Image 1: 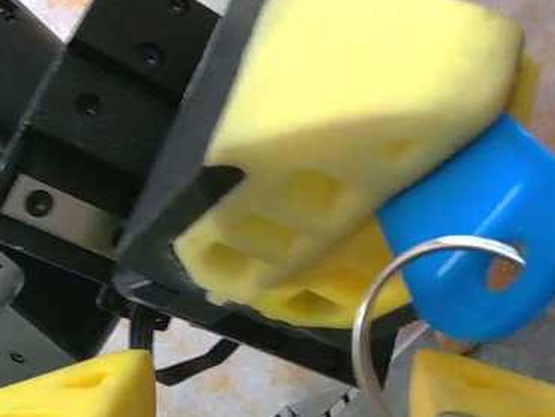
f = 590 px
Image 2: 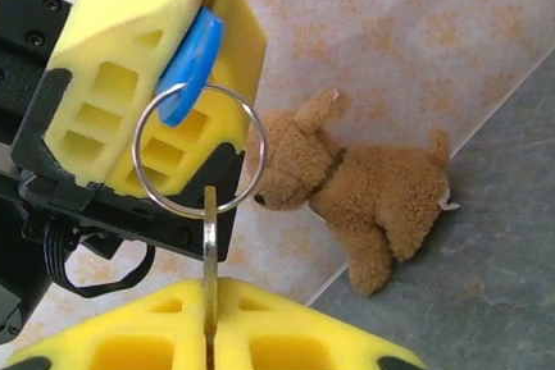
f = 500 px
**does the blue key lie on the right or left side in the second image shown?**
left

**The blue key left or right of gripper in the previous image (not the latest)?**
right

